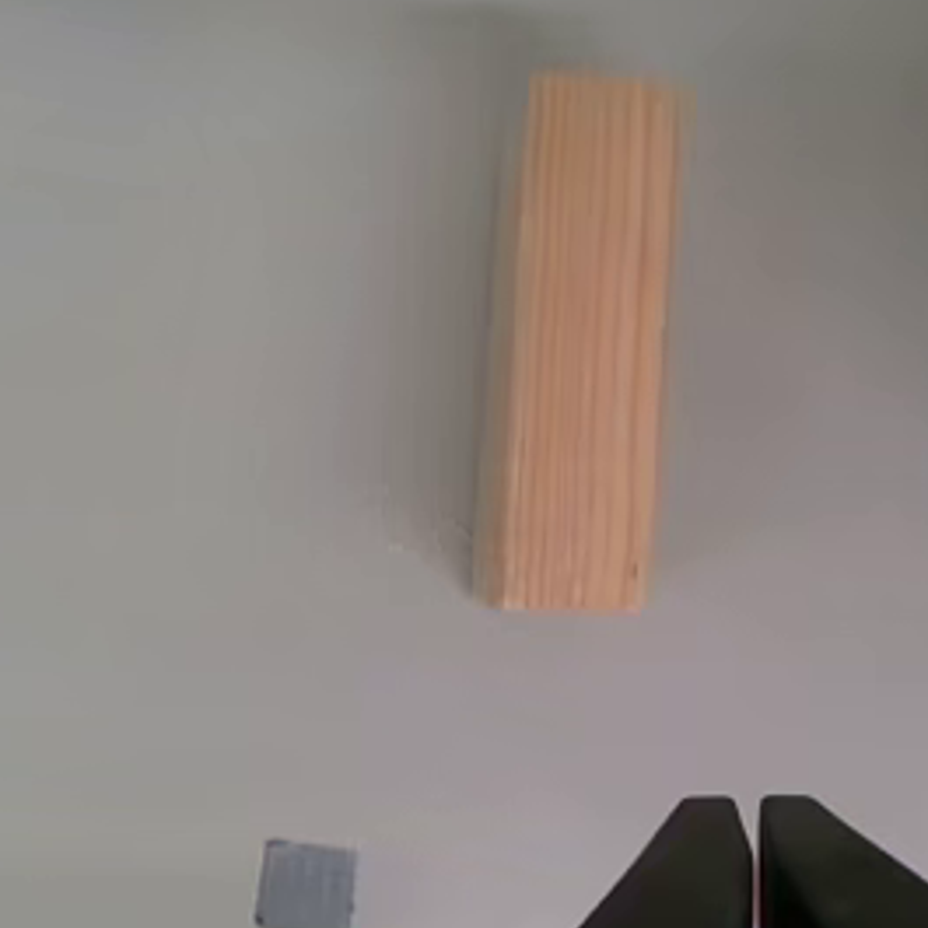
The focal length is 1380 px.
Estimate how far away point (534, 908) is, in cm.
37.6
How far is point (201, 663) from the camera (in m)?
0.353
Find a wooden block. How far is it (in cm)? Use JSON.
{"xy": [572, 414], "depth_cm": 28.9}
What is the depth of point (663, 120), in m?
0.293
